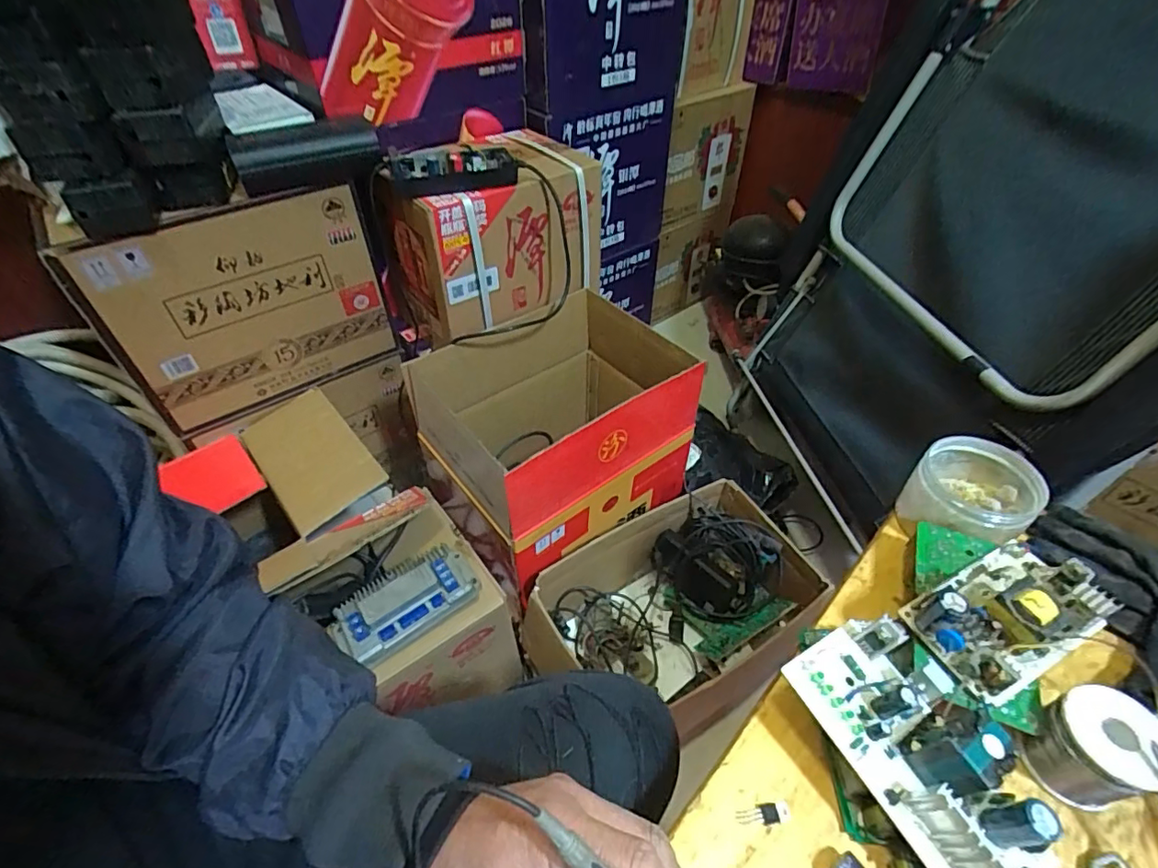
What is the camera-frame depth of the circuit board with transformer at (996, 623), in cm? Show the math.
Edges: (943, 665), (1079, 561)
True size across the line of sight ≈ 11.1 cm
Apparent size = √((1079 − 943)² + (665 − 561)²) = 171 px
Focal length ≈ 550 px
Depth = focal length × true size / apparent size = 550 × 11.1 / 171 = 35.7 cm
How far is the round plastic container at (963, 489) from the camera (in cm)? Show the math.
Edges: (912, 471), (1046, 506)
True size across the line of sight ≈ 11.2 cm
Apparent size = √((1046 − 912)² + (506 − 471)²) = 138 px
Depth = focal length × true size / apparent size = 550 × 11.2 / 138 = 44.6 cm
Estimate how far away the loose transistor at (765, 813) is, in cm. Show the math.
Edges: (735, 819), (789, 811)
True size across the line of sight ≈ 3.2 cm
Apparent size = √((789 − 735)² + (819 − 811)²) = 55 px
Depth = focal length × true size / apparent size = 550 × 3.2 / 55 = 32.0 cm
